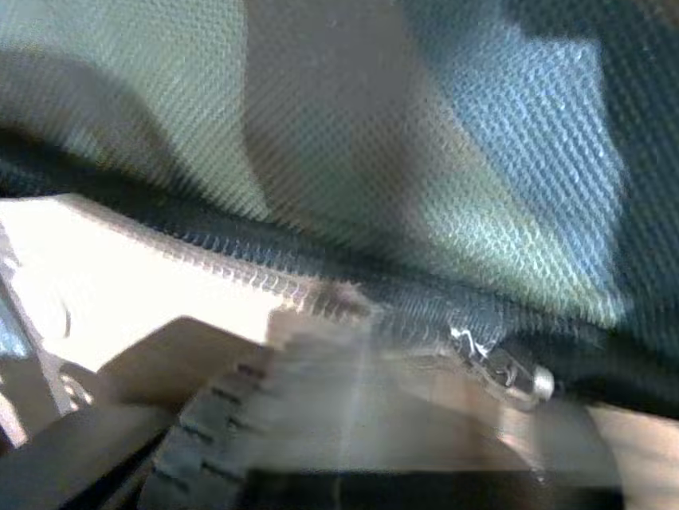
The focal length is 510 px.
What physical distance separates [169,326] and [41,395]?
0.277 meters

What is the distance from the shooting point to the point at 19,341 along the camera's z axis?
55.1 cm

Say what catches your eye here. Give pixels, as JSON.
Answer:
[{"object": "small metal zipper slider", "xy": [509, 375]}]

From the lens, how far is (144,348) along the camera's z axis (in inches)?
17.91

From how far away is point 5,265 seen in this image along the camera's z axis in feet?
1.604

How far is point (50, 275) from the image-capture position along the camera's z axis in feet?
1.528

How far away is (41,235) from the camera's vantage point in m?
0.442

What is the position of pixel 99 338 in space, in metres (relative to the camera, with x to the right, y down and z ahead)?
(-0.209, 0.073, 0.482)

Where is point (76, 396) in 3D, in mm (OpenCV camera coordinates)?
(-266, 145, 561)

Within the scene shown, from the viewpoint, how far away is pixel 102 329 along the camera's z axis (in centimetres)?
47.1

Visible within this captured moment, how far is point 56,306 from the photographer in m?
0.488

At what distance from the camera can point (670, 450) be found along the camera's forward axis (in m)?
0.270

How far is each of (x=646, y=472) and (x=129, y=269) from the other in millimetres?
382

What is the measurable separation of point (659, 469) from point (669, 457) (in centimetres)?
1.2
